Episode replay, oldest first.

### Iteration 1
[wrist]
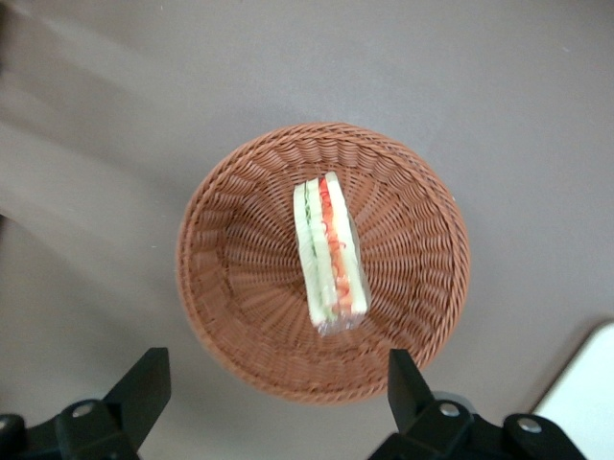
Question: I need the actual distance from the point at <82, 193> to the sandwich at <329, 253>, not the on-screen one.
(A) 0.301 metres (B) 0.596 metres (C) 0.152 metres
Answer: (A)


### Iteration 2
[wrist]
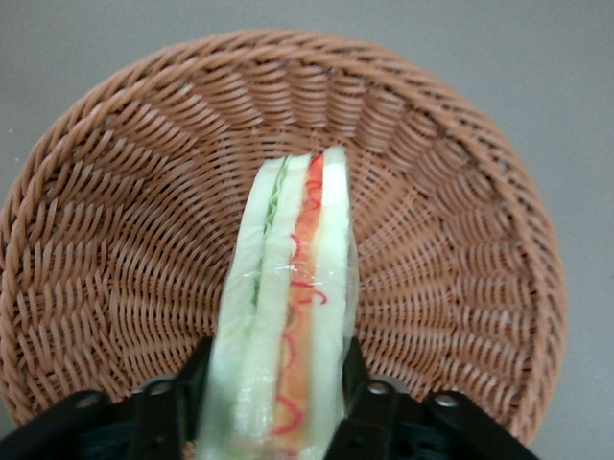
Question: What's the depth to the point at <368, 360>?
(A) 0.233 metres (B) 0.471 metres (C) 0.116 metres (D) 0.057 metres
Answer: (A)

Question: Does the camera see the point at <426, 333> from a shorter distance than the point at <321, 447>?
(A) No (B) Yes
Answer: (A)


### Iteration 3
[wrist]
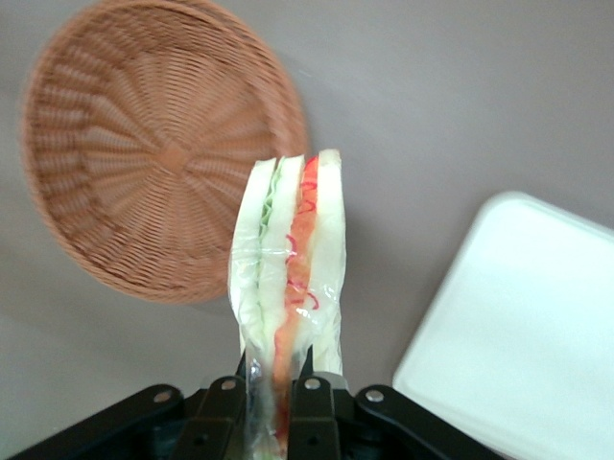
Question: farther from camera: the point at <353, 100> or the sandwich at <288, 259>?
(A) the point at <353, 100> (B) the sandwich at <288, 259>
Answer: (A)

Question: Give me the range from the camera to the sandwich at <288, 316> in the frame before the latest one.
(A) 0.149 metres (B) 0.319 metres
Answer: (A)


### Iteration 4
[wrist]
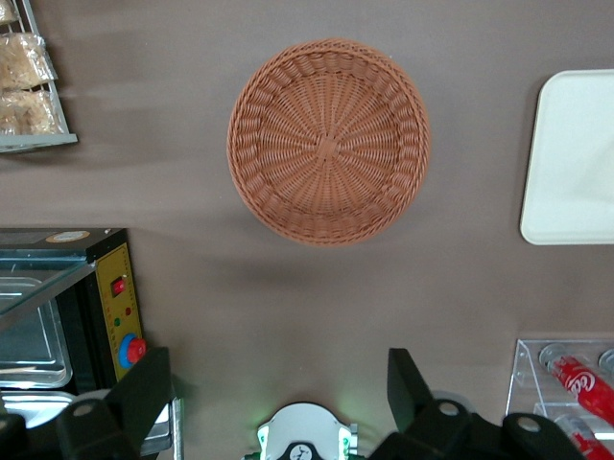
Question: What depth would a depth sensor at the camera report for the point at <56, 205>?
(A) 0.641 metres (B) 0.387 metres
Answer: (A)

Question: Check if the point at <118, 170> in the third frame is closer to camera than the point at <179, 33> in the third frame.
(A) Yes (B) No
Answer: (B)

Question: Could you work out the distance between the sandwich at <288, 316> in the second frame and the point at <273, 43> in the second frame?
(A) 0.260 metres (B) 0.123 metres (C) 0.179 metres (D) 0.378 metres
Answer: (B)

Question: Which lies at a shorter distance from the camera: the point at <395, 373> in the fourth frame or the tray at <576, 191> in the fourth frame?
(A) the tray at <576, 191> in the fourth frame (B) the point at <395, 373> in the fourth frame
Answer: (B)

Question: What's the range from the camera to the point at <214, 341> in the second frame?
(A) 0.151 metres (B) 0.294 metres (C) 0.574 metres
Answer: (A)

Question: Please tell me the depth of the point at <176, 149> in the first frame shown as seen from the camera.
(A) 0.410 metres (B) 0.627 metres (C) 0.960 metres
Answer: (A)

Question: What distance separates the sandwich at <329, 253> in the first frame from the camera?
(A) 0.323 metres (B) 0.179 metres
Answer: (A)

